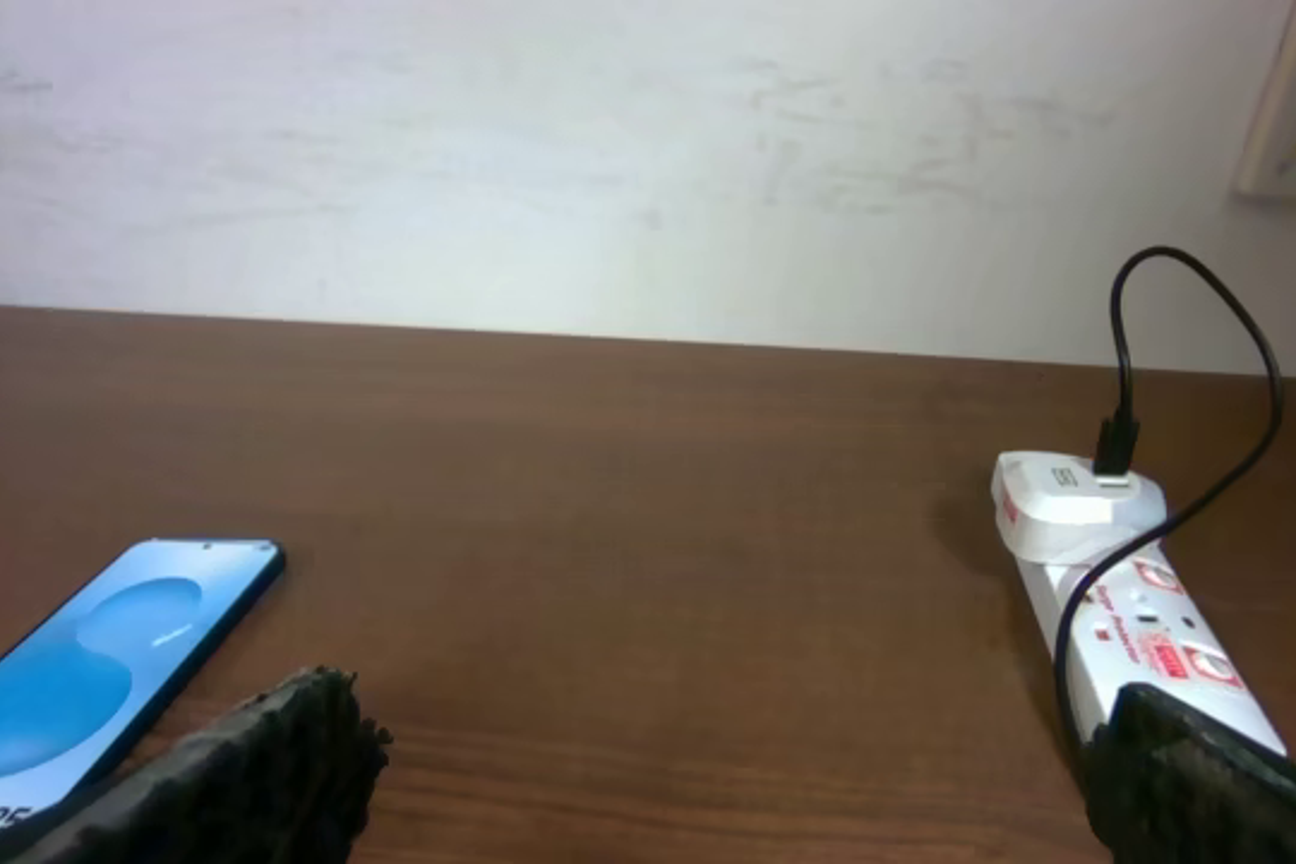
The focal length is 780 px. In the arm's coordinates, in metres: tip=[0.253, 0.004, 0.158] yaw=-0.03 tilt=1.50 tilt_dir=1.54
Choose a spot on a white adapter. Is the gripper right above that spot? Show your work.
White adapter: pixel (1071, 514)
Where the gripper would land: below the image
Error right in the image ≈ 0.151 m
Error up in the image ≈ 0.218 m
Image right, in the arm's axes = (cos(yaw), sin(yaw)) = (cos(-0.03), sin(-0.03)) = (1.000, -0.030)
Image up, in the arm's axes = (-sin(yaw), cos(yaw)) = (0.030, 1.000)
Move = error right × image right + error up × image up = 0.151 × (1.000, -0.030) + 0.218 × (0.030, 1.000) = (0.158, 0.213) m
New position = tip + move = (0.253, 0.004) + (0.158, 0.213) = (0.411, 0.217) m
Distance to move = √(0.158² + 0.213²) = 0.265 m
Lined up (within 0.02 m)? 0.265 ≥ 0.02, so no
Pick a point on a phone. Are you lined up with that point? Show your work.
Phone: pixel (75, 694)
Where the gripper would land: below the image
Error right in the image ≈ -0.247 m
Error up in the image ≈ 0.141 m
Image right, in the arm's axes = (cos(yaw), sin(yaw)) = (cos(-0.03), sin(-0.03)) = (1.000, -0.030)
Image up, in the arm's axes = (-sin(yaw), cos(yaw)) = (0.030, 1.000)
Move = error right × image right + error up × image up = -0.247 × (1.000, -0.030) + 0.141 × (0.030, 1.000) = (-0.243, 0.148) m
New position = tip + move = (0.253, 0.004) + (-0.243, 0.148) = (0.010, 0.152) m
Distance to move = √((-0.243)² + 0.148²) = 0.285 m
Lined up (within 0.02 m)? 0.285 ≥ 0.02, so no
